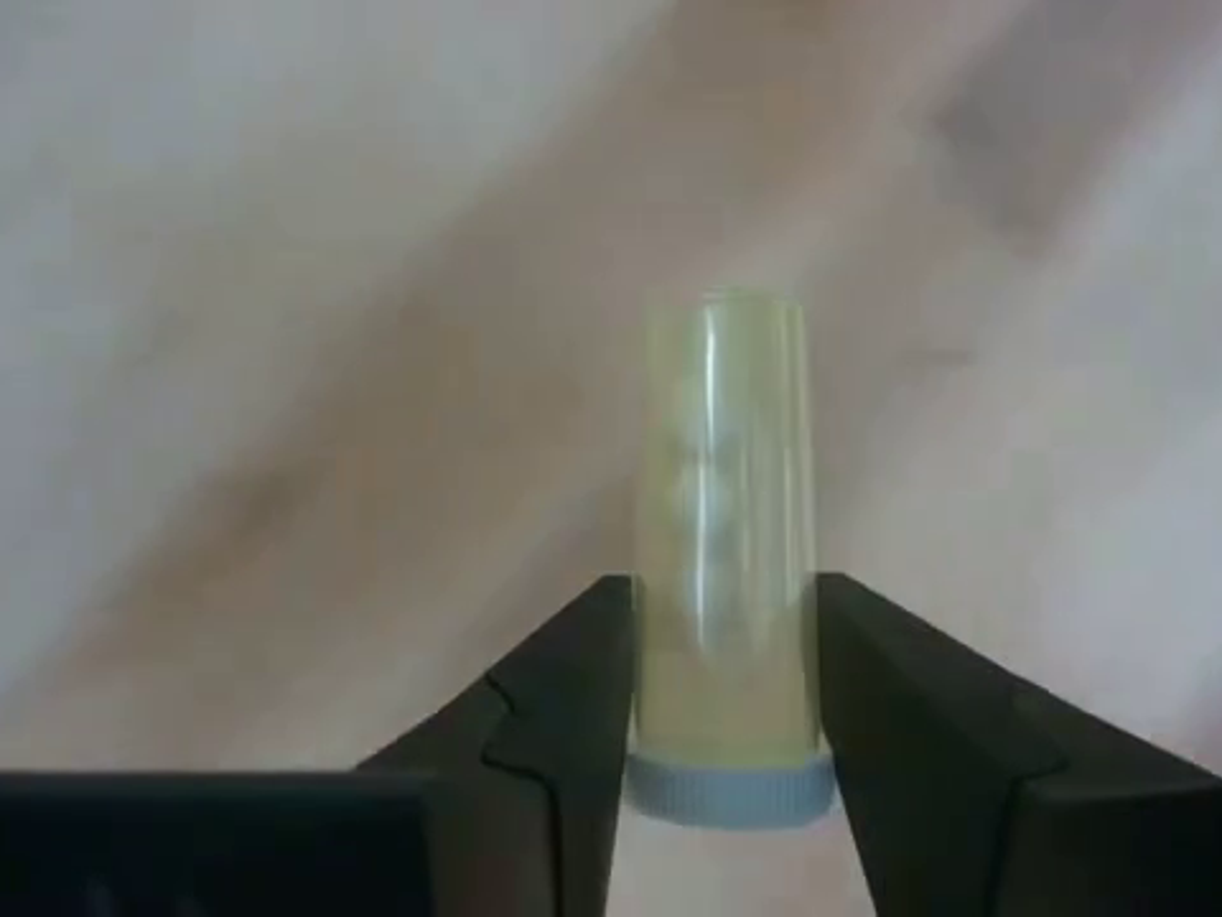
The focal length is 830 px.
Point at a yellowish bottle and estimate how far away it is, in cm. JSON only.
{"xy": [729, 760], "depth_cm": 10.7}
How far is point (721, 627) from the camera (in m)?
0.110
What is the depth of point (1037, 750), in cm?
6.1
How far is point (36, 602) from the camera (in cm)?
11.8
